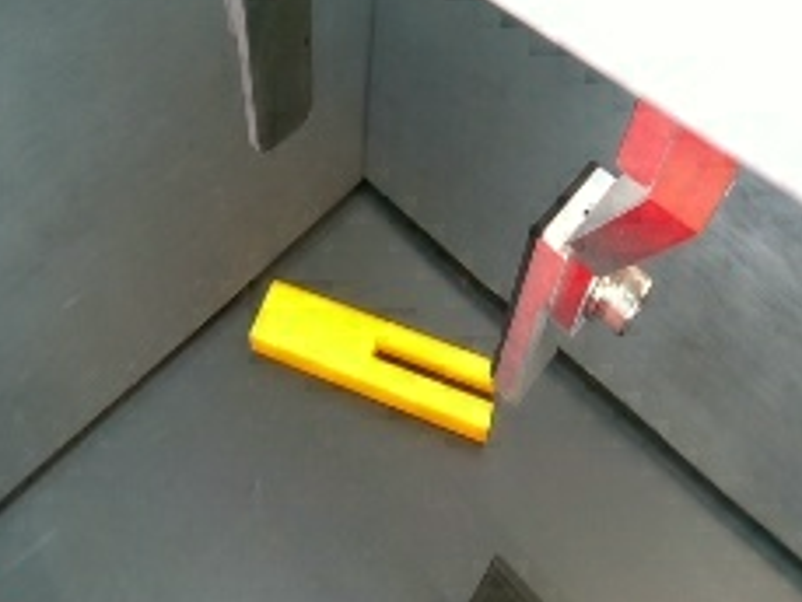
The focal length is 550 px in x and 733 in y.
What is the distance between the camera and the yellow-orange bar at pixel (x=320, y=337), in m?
0.339
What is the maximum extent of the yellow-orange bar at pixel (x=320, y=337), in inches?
5.9
